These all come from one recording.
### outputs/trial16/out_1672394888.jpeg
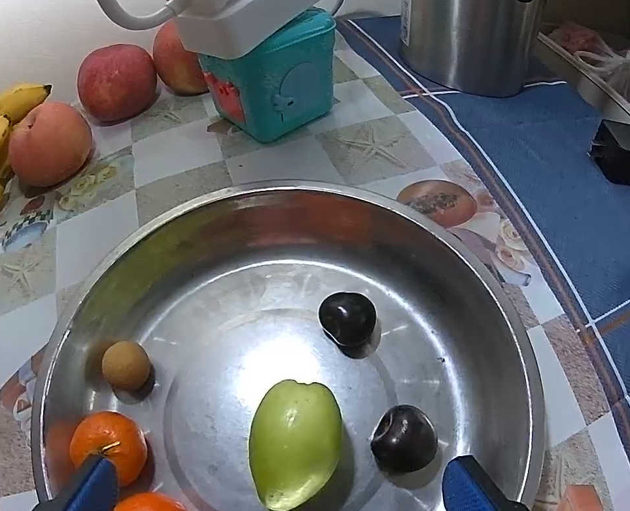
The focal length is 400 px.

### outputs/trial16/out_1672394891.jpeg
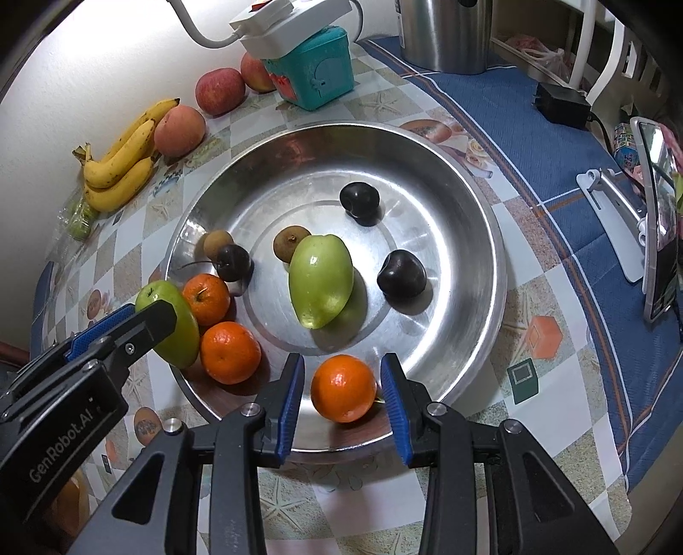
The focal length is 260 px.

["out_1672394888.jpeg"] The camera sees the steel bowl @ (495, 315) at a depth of 0.169 meters.
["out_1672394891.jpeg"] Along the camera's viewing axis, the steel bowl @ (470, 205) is 0.139 meters out.
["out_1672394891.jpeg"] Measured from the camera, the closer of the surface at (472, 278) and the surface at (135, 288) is the surface at (472, 278).
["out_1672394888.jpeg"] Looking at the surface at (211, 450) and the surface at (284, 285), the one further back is the surface at (284, 285).
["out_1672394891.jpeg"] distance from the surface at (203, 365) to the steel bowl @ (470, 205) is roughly 0.194 meters
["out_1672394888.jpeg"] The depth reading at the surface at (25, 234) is 0.255 meters.
